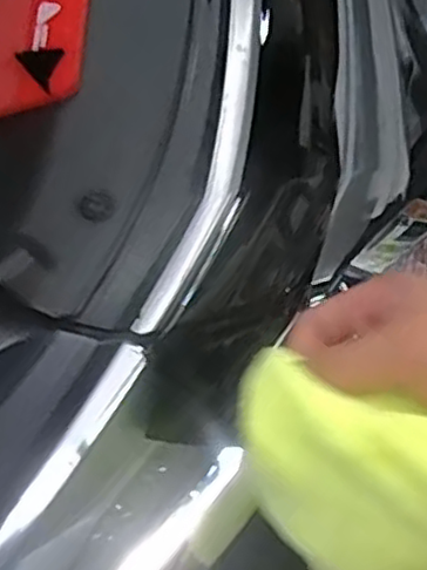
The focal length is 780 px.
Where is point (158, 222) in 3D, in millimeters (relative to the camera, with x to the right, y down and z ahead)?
(-28, -33, 408)

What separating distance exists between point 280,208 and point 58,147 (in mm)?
135

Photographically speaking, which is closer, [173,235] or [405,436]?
[405,436]

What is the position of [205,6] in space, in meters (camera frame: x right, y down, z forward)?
(-0.004, -0.167, 0.470)

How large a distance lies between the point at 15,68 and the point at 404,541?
12.74 inches

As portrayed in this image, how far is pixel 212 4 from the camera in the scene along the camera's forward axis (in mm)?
473

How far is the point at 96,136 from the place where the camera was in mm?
421

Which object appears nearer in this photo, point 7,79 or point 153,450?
point 153,450

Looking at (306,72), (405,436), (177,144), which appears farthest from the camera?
(306,72)

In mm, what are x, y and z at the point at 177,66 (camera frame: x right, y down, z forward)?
(-20, -125, 450)

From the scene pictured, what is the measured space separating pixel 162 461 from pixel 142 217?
5.12 inches

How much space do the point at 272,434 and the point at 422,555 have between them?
0.250ft

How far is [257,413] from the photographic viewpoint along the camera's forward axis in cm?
31.8

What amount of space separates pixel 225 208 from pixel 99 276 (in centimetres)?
8.4

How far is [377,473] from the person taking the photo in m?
0.295

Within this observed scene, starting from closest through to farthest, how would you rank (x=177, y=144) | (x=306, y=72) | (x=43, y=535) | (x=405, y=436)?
(x=405, y=436)
(x=43, y=535)
(x=177, y=144)
(x=306, y=72)

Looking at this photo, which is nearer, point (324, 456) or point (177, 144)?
point (324, 456)

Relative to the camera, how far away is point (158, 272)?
1.311 ft

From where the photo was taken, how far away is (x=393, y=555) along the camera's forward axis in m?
0.315

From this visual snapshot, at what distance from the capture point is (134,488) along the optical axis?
1.342ft

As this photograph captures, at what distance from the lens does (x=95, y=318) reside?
0.379 m

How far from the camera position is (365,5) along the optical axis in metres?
0.612

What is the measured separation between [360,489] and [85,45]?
28.8 cm
